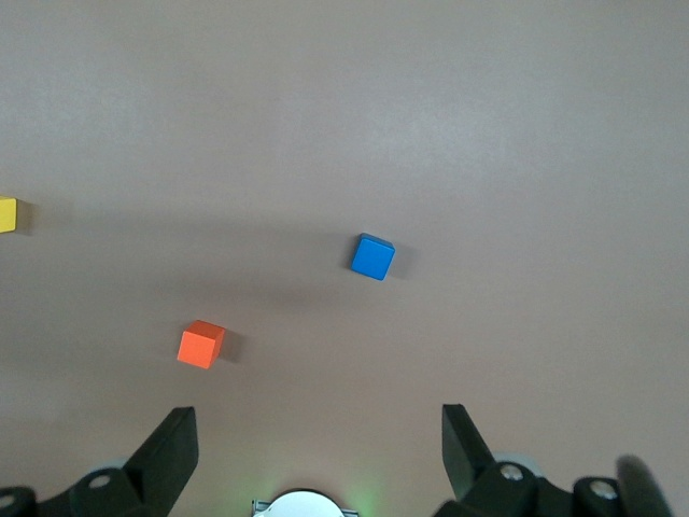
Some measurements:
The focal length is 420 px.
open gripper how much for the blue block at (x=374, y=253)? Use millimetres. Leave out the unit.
50
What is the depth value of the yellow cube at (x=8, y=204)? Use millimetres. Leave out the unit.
615
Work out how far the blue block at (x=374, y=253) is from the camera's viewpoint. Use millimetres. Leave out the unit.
583
